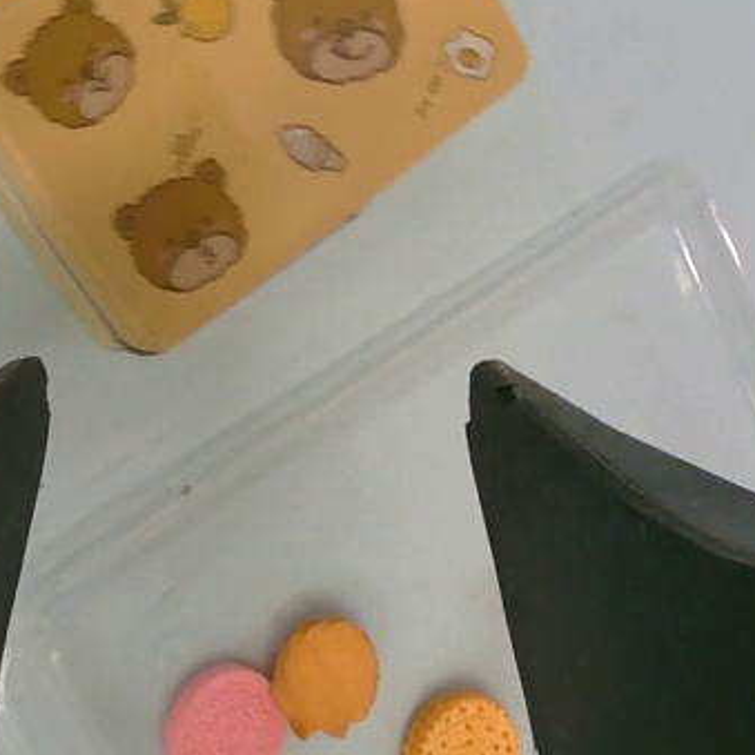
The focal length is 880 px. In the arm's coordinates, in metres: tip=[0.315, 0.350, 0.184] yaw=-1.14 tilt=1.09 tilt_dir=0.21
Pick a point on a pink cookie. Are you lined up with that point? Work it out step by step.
Pink cookie: pixel (223, 736)
Where the gripper would land if lowered vertically: (71, 398)
Offset right in the image ≈ 0.056 m
Offset up in the image ≈ -0.119 m
Image right, in the arm's axes = (cos(yaw), sin(yaw)) = (cos(-1.14), sin(-1.14)) = (0.418, -0.909)
Image up, in the arm's axes = (-sin(yaw), cos(yaw)) = (0.909, 0.418)
Move = offset right × image right + offset up × image up = 0.056 × (0.418, -0.909) + (-0.119) × (0.909, 0.418) = (-0.085, -0.101) m
Target = tip + move = (0.315, 0.350) + (-0.085, -0.101) = (0.230, 0.249) m
Length of the move = √((-0.085)² + (-0.101)²) = 0.132 m
Lined up (within 0.02 m)? 0.132 ≥ 0.02, so no
